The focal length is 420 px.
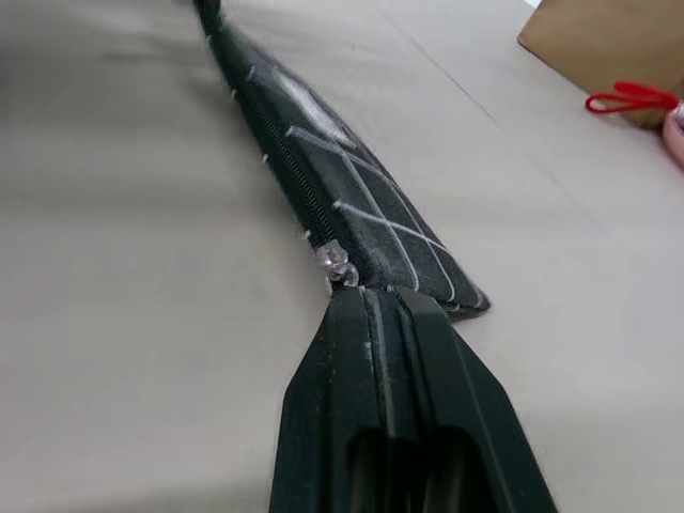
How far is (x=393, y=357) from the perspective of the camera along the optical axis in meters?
0.066

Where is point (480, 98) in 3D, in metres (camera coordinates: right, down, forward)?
(0.142, -0.159, 0.418)

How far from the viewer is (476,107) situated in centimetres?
40.0

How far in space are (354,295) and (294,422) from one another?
28 mm

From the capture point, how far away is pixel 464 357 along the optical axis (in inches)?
2.61

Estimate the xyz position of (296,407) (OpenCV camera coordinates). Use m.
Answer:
(-0.006, 0.022, 0.061)

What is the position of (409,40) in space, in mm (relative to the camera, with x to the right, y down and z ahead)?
(82, -250, 479)

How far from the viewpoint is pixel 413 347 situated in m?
0.066

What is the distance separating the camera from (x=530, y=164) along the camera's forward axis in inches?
13.78

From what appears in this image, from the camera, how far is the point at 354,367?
6.3 centimetres

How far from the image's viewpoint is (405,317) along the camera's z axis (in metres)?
0.073

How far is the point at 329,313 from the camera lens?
7.5 centimetres

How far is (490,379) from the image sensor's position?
0.210 feet
